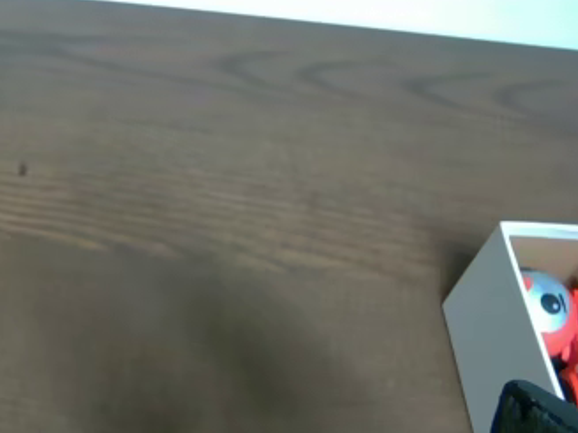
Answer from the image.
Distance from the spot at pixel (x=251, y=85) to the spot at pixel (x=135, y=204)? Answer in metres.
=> Looks like 0.187 meters.
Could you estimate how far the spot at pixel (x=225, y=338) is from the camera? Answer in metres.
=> I'd say 0.396 meters.
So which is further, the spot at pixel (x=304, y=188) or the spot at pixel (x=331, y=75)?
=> That would be the spot at pixel (x=331, y=75).
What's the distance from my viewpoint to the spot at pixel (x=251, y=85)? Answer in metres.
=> Somewhere near 0.571 meters.
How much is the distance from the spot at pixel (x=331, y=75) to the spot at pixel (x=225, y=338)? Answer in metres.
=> Around 0.317 meters, point to point.
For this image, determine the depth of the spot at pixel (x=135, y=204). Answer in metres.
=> The depth is 0.456 meters.
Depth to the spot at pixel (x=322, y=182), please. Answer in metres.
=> It's 0.503 meters away.
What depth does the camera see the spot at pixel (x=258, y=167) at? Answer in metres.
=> Around 0.502 meters.
